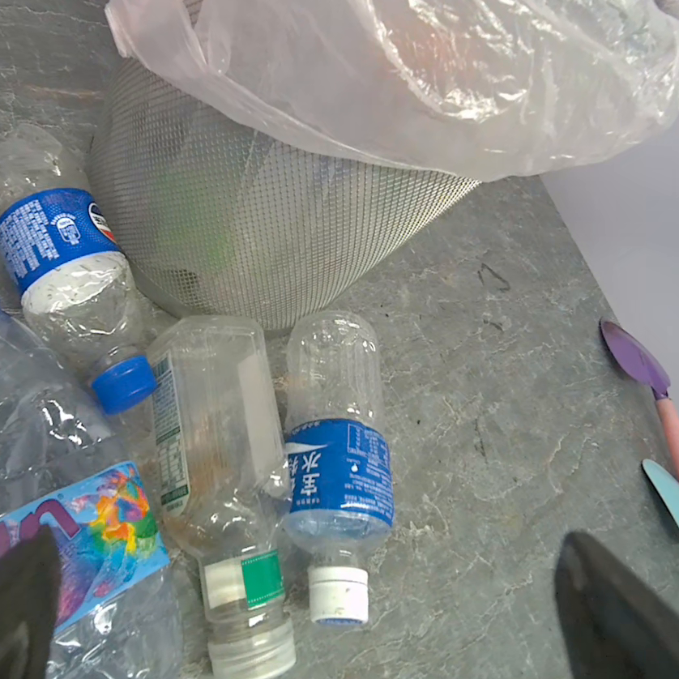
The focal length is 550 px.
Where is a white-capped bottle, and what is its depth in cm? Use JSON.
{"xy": [339, 518], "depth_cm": 28.5}
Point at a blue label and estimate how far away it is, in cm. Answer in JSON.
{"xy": [339, 454], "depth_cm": 29.9}
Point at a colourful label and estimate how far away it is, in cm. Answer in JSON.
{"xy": [53, 228], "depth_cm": 28.5}
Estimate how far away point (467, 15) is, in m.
0.160
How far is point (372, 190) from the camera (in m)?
0.261
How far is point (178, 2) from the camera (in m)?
0.211
